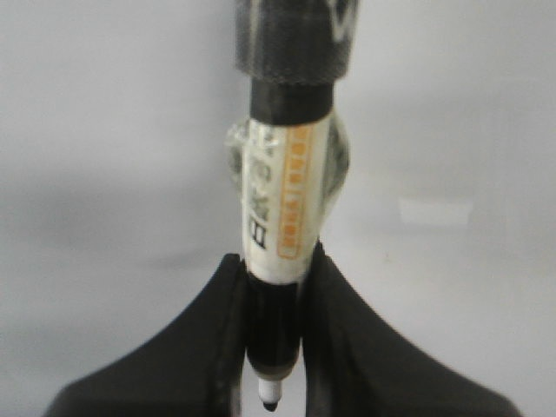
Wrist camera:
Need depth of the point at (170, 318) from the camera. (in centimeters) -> 20 centimeters
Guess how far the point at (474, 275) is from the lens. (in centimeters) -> 19 centimeters
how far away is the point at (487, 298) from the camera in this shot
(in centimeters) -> 19 centimeters
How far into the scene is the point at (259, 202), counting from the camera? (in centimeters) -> 9 centimeters
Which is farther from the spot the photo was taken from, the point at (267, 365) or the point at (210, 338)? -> The point at (267, 365)
